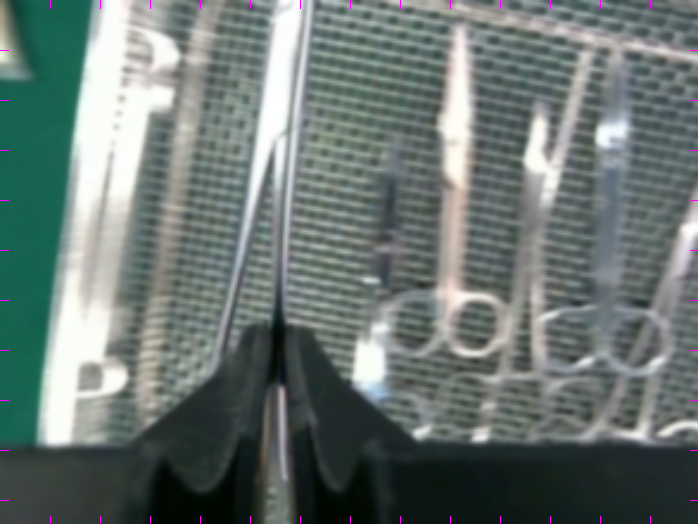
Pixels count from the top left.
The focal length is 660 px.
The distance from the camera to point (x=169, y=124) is 26 centimeters.
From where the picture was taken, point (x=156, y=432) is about 8 centimeters away.
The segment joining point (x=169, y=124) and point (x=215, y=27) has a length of 4 centimeters.
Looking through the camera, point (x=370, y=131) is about 27 centimeters away.
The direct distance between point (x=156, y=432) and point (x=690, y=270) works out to 26 centimeters.
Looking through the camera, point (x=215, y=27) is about 26 centimeters away.
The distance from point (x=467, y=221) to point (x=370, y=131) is 5 centimeters.
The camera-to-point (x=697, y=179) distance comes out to 28 centimeters.
